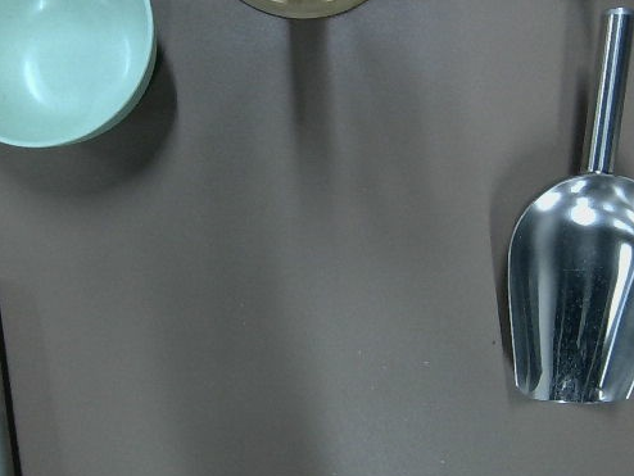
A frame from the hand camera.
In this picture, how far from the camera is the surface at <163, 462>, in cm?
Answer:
Estimated at 39.1 cm.
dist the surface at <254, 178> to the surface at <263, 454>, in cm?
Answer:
~17.9 cm
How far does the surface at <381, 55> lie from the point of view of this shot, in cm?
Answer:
Depth: 38.7 cm.
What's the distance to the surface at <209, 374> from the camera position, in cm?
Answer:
It's roughly 39.0 cm from the lens.
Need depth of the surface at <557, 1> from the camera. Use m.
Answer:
0.381 m, roughly.
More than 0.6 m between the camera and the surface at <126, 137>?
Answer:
no
